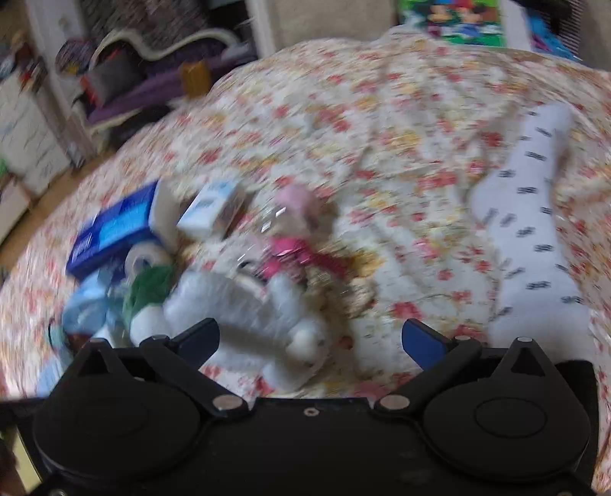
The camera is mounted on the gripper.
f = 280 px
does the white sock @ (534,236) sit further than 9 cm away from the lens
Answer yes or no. Yes
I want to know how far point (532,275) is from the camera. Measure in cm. It's roughly 17.3 cm from the lens.
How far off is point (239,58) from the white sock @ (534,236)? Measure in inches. Somewhere around 50.3 in.
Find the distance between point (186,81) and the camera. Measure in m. I'd estimate 0.970 m.
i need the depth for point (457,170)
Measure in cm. Approximately 29.3 cm.
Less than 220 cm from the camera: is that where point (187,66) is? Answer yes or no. Yes
